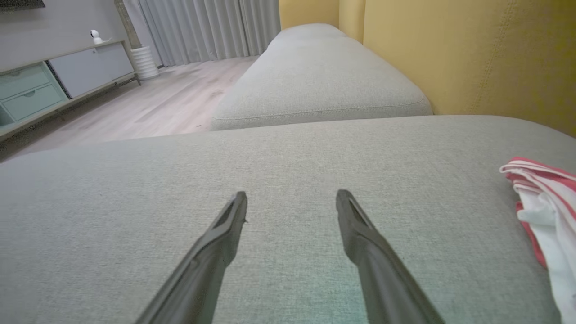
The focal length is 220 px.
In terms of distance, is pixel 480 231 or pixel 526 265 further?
pixel 480 231

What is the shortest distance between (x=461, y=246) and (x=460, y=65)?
0.45m

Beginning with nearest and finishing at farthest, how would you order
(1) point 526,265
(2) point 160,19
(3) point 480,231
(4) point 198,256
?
(4) point 198,256
(1) point 526,265
(3) point 480,231
(2) point 160,19

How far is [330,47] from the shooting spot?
36.63 inches

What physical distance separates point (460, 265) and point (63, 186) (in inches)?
17.27

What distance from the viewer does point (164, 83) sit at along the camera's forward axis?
2.48 meters

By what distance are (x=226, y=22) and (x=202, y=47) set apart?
523 mm

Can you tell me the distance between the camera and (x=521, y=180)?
0.17 metres

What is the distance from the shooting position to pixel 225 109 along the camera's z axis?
56.2 cm

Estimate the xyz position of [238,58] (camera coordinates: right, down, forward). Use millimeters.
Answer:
(-716, -1752, 3177)

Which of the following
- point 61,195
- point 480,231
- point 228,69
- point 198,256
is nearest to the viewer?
point 198,256

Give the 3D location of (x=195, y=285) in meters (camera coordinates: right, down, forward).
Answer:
(-0.027, 0.030, 0.063)

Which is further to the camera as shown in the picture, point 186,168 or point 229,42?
point 229,42

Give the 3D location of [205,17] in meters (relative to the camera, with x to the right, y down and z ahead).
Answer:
(-1.146, -2.258, 3.020)

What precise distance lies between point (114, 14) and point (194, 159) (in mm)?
3591

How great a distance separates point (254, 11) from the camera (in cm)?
293.4

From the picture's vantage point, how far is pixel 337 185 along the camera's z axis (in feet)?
0.72

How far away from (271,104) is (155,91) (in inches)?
89.93

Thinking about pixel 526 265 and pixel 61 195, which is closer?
pixel 526 265

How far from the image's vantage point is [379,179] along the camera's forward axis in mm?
220

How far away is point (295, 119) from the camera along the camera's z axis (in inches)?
20.32

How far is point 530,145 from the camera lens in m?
0.26

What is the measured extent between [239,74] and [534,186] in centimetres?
263.7
